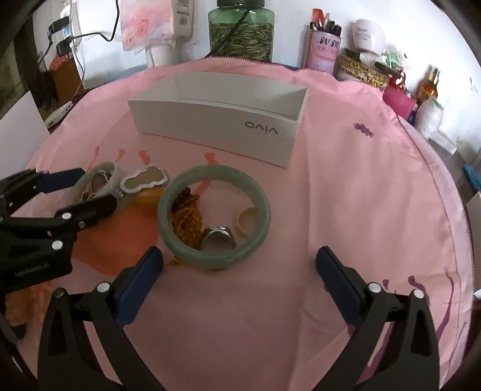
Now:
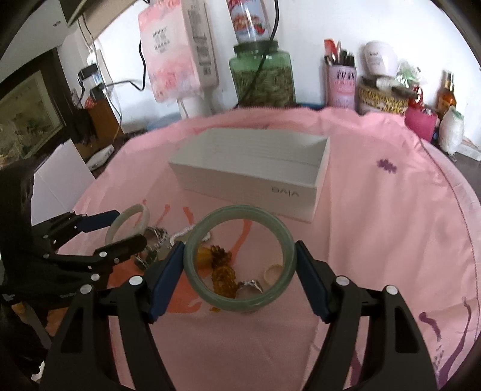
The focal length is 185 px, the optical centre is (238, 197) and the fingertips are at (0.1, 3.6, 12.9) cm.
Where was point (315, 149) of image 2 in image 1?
[294, 97]
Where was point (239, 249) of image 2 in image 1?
[206, 189]
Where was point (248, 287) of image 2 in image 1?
[217, 234]
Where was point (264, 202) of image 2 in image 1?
[234, 145]
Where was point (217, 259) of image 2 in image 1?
[180, 202]
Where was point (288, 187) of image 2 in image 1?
[265, 122]
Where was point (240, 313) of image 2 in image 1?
[213, 269]
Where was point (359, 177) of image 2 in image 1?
[336, 134]
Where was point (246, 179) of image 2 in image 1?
[217, 112]
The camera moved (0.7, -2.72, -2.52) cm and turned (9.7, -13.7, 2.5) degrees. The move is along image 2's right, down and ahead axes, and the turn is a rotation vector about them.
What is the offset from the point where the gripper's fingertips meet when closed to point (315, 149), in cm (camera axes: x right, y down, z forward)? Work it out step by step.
Match in image 1: (294, 97)
Lens distortion: too large to triangulate
Estimated depth ≈ 20.7 cm
Right of the camera ≈ 9.4 cm
Down from the camera ≈ -5.9 cm
Offset = (right, down, depth) - fingertips = (9.4, -5.9, 20.7) - (0.1, 3.6, 12.9) = (9.3, -9.5, 7.8) cm
Between the fingers? no
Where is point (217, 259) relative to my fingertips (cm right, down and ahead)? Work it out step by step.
Match in image 1: (180, 202)
Lens distortion: too large to triangulate
Estimated depth ≈ 15.2 cm
Right of the camera ≈ -1.8 cm
Down from the camera ≈ 5.4 cm
Offset = (right, down, depth) - fingertips = (-1.8, 5.4, 15.2) - (0.1, 3.6, 12.9) = (-1.9, 1.8, 2.3) cm
Between the fingers? no
